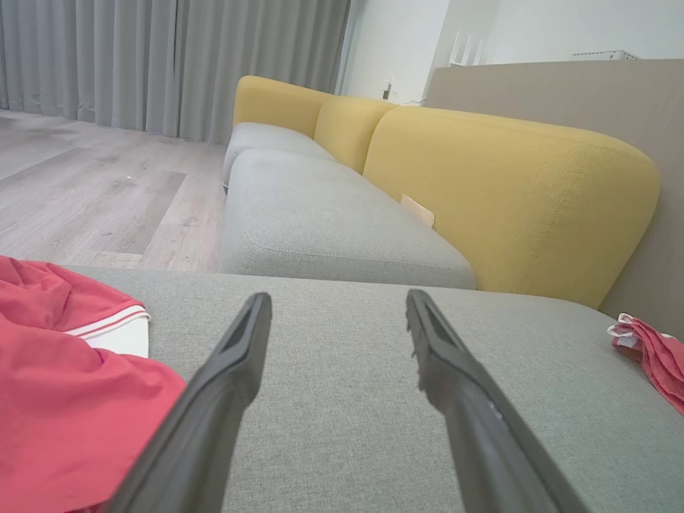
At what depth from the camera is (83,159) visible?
6.617 ft

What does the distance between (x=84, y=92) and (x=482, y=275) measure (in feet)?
12.123

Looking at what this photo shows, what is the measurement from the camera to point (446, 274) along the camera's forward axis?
0.781m

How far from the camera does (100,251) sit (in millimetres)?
1127

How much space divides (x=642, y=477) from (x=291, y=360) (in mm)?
318

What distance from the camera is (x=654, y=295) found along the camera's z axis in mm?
784

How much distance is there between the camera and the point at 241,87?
268.3 cm

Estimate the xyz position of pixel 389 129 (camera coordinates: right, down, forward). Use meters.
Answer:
(0.203, -0.546, 1.520)

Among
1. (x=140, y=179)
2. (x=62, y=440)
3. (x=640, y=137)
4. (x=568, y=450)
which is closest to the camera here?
(x=62, y=440)

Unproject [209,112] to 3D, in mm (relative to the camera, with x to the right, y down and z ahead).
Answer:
(-1273, -1390, 3370)

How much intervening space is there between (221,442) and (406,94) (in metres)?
2.261

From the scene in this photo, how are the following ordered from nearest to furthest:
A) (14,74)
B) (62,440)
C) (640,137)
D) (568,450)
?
(62,440)
(568,450)
(640,137)
(14,74)

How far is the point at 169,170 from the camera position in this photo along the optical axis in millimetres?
2223

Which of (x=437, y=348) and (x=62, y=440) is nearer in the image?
(x=437, y=348)

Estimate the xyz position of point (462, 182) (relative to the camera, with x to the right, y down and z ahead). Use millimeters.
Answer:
(337, -207, 993)

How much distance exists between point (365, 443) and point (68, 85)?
12.993ft

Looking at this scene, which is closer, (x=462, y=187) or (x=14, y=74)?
(x=462, y=187)

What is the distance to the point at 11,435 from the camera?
0.180 metres

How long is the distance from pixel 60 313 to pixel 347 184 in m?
0.985

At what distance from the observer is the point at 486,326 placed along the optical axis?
45.5 cm

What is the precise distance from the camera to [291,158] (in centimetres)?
141.6

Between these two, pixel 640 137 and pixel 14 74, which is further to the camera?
pixel 14 74

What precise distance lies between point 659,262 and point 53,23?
415.8cm
